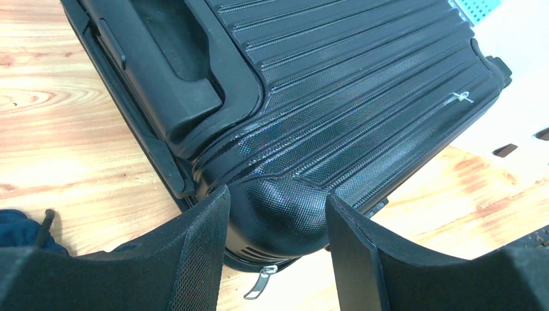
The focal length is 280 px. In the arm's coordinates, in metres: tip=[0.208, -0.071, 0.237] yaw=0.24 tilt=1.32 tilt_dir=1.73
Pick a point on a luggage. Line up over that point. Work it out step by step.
Luggage: at (292, 100)
Where the gripper would land: (265, 205)
Offset right in the image ≈ 0.014 m
Offset up in the image ≈ 0.074 m
Image right, in the arm's axes = (cos(yaw), sin(yaw)) = (cos(0.24), sin(0.24)) = (0.971, 0.238)
Image up, in the arm's axes = (-sin(yaw), cos(yaw)) = (-0.238, 0.971)
Move = offset right × image right + offset up × image up = 0.014 × (0.971, 0.238) + 0.074 × (-0.238, 0.971) = (-0.004, 0.075) m
Target = tip + move = (0.208, -0.071) + (-0.004, 0.075) = (0.204, 0.004) m
Length of the move = √((-0.004)² + 0.075²) = 0.075 m
Lined up before the move (within 0.02 m)? 0.075 ≥ 0.02, so no
